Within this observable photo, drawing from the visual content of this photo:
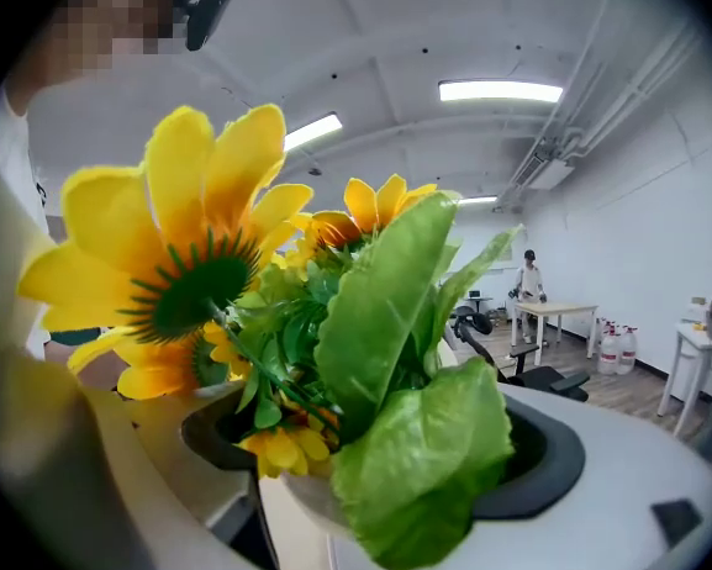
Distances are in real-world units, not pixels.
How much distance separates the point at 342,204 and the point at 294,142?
316.4 cm

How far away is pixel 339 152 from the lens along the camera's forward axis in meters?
2.947

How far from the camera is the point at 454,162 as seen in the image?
3.072 m

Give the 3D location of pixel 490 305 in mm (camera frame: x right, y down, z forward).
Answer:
(3763, 560, 4460)

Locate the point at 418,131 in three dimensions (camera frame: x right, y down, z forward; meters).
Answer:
(0.949, -2.451, 2.378)

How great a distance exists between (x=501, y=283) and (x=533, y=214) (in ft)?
6.755

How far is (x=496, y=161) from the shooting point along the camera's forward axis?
108.97 inches

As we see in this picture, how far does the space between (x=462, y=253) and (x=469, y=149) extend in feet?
9.252

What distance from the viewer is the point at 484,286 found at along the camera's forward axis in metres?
4.539

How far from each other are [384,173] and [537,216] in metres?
3.899

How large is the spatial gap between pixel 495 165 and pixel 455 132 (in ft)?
5.229

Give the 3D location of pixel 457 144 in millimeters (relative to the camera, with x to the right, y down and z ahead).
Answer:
(1761, -2542, 2615)

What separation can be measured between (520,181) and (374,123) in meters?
2.998

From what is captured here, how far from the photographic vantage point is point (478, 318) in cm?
86.6

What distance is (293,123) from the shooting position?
2.290 m

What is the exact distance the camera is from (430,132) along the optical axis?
91.14 inches

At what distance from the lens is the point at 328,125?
1.597 metres

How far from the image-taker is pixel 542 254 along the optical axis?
3235 millimetres
